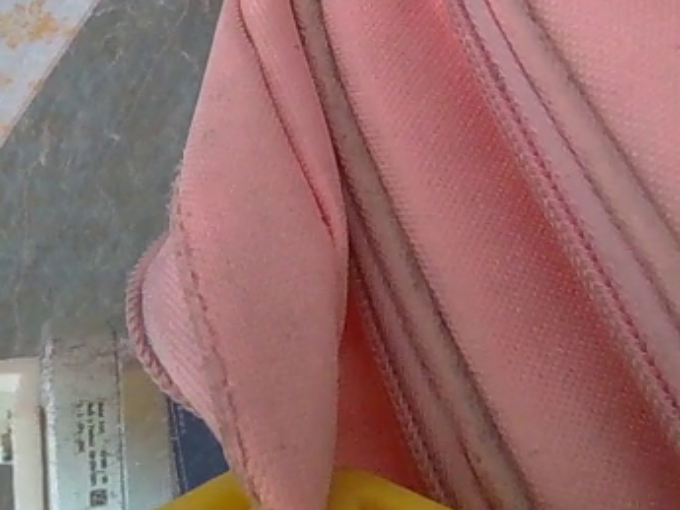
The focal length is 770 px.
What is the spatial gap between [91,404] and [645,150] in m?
0.111

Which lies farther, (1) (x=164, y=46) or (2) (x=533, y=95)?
(1) (x=164, y=46)

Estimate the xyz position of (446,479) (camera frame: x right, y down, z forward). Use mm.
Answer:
(14, 29, 100)

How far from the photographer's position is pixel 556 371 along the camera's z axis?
0.098 m

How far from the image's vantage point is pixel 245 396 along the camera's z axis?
3.15 inches

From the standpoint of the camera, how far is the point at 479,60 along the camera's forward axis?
104 mm

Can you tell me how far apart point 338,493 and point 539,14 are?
2.60 inches

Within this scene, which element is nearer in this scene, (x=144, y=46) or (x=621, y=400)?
(x=621, y=400)

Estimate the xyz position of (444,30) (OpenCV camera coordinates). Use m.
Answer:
(0.015, -0.031, 0.107)

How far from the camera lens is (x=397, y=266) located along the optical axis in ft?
0.340

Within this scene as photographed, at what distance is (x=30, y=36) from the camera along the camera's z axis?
590mm

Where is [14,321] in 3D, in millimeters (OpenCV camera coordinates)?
(-297, 61, 696)

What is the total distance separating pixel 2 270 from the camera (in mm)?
707

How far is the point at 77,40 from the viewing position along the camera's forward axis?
59.5 cm

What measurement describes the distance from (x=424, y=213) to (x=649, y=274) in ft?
0.095

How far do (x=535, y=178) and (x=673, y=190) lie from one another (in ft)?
0.054

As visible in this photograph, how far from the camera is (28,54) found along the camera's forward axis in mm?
609

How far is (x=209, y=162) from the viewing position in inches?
3.74

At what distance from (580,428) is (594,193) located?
2.9cm

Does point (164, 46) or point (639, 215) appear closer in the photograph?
point (639, 215)
